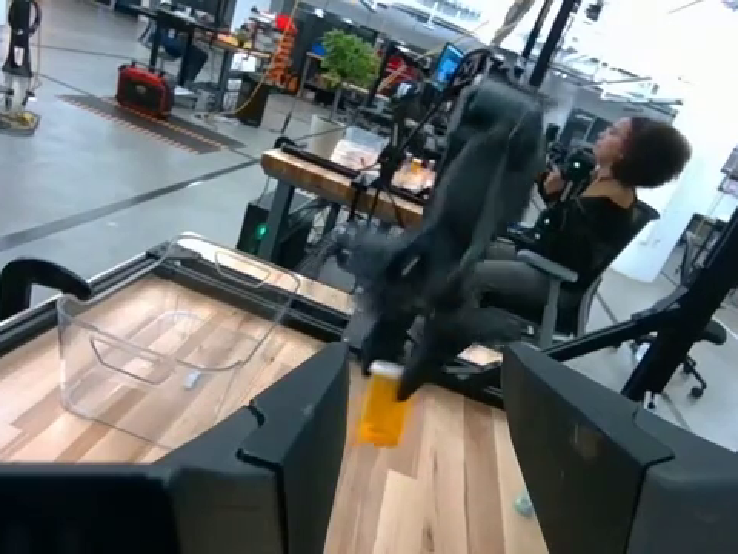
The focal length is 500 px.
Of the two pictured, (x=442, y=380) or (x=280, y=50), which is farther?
(x=280, y=50)

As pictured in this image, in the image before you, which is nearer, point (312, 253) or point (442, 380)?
point (442, 380)

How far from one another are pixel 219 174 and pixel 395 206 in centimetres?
303.7

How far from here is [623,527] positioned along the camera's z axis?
0.062 metres

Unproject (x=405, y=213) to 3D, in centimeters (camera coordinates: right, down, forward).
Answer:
(12.3, -21.4, 167.5)

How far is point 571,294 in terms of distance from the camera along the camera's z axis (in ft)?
6.179

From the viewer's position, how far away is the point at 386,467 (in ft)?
1.793

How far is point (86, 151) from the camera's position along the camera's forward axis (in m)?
3.752

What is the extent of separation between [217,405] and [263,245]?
155.4cm

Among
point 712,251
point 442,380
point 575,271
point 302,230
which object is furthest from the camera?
point 302,230

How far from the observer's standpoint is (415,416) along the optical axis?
64.8 cm

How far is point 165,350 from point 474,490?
1.308ft

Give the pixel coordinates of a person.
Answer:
(601, 200)

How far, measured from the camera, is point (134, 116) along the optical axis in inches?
198.38

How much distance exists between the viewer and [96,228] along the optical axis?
2755mm

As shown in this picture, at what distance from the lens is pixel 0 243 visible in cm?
232.0

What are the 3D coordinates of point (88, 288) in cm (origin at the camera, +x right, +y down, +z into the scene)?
(-33.8, 1.4, 61.1)

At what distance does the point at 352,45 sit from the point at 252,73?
3.812m
